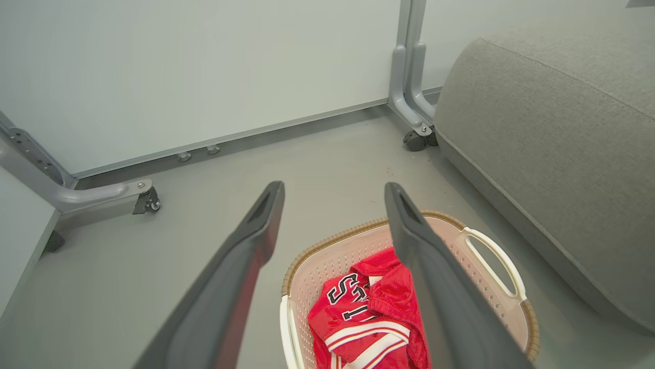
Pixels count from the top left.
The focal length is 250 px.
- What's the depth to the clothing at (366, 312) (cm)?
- Maybe 39.2 cm.
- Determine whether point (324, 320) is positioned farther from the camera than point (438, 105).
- Nope
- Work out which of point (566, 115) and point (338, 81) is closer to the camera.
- Point (566, 115) is closest.
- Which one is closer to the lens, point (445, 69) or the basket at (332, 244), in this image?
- That would be the basket at (332, 244).
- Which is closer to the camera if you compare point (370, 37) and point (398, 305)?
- Looks like point (398, 305).
